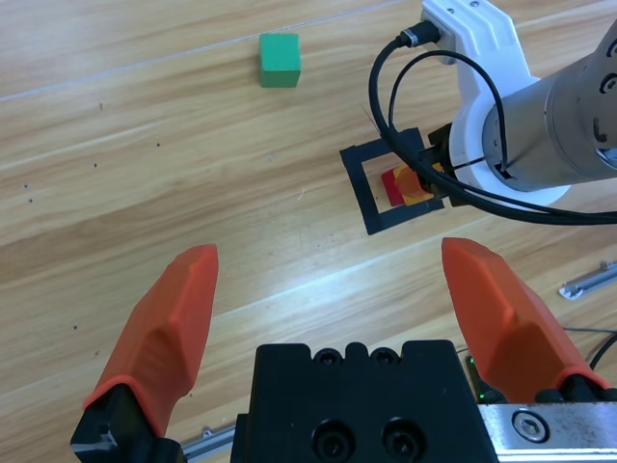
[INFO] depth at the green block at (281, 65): 38.9 centimeters.
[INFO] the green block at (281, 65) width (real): 4.1 centimeters.
